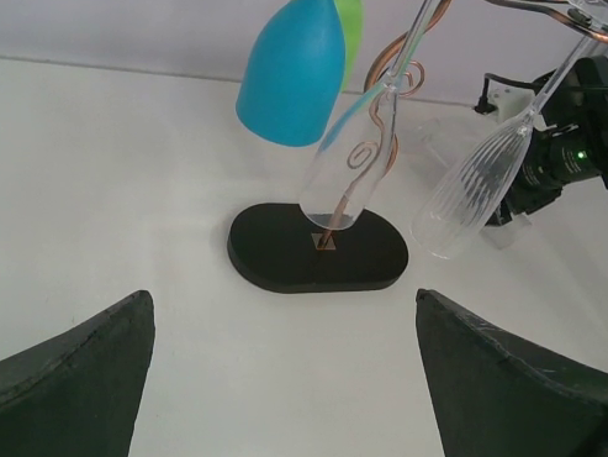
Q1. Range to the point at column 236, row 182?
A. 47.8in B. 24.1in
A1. B

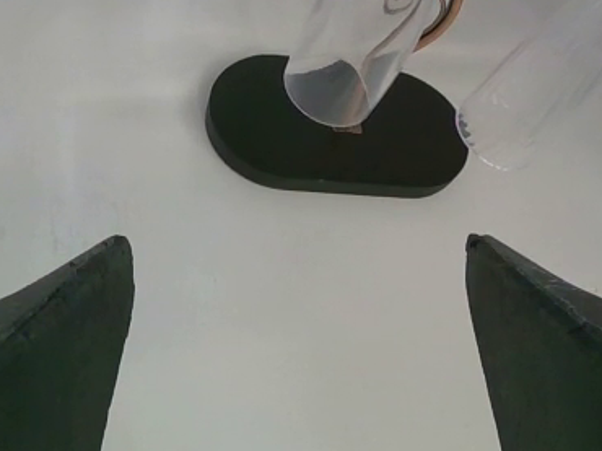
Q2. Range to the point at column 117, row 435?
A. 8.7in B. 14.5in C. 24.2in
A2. B

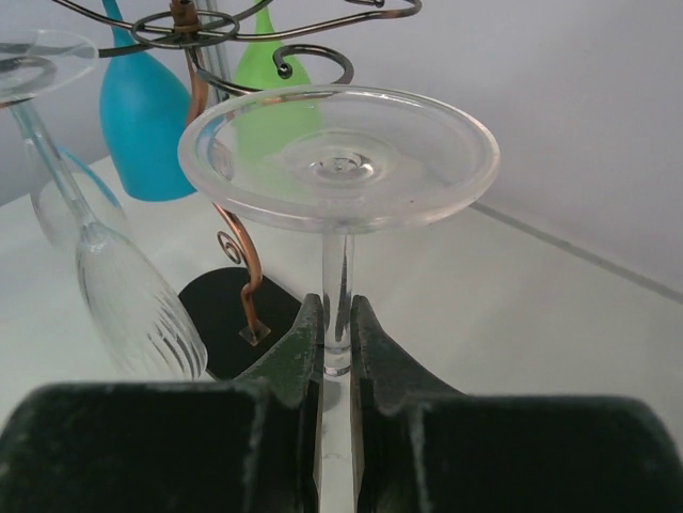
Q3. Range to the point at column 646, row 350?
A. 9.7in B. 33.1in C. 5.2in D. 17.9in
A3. D

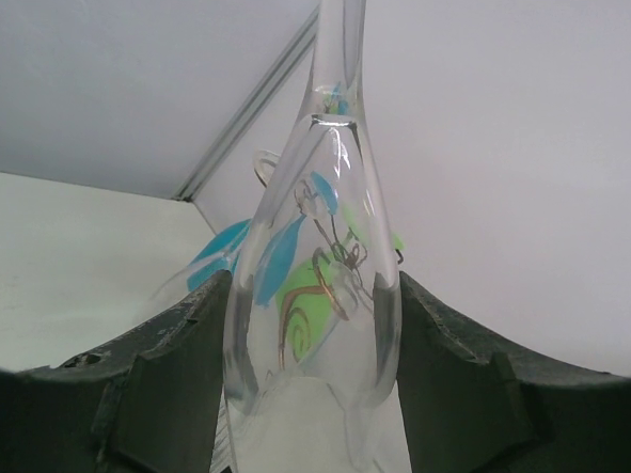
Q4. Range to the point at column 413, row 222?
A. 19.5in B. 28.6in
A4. B

